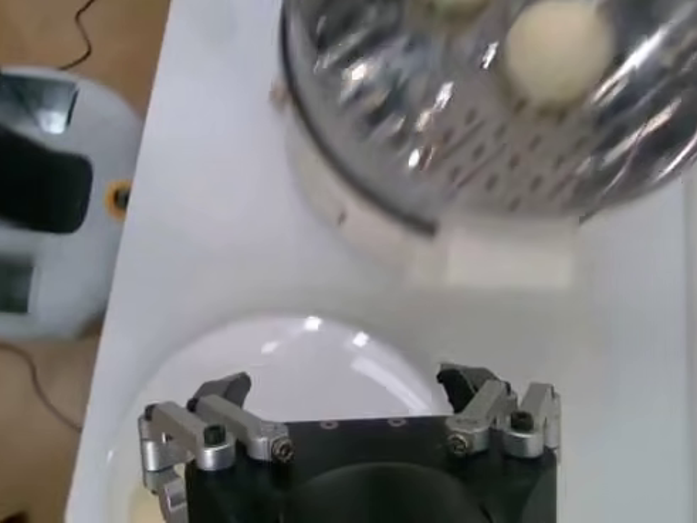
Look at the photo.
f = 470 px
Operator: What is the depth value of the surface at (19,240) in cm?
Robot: 86.2
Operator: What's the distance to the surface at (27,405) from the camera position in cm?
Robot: 101.8
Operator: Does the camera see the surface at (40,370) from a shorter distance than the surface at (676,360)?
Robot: nope
